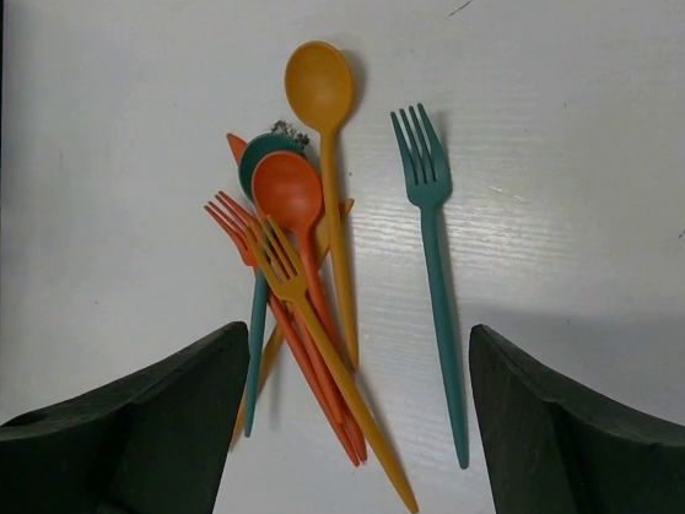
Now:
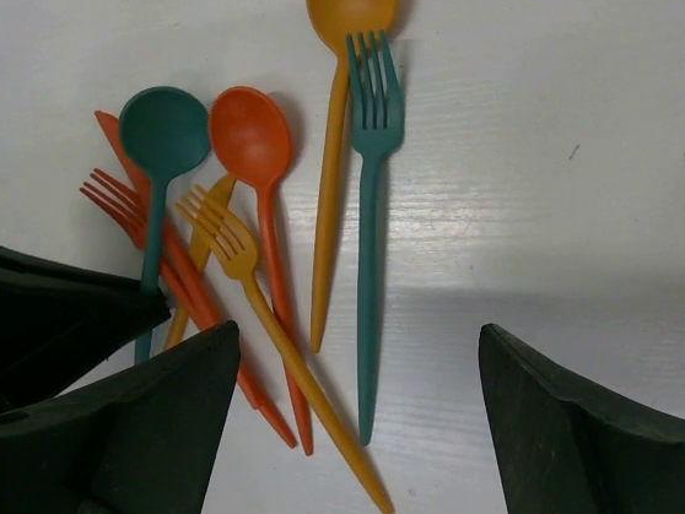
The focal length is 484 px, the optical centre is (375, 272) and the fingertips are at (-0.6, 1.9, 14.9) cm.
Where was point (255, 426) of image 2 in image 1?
[332, 445]
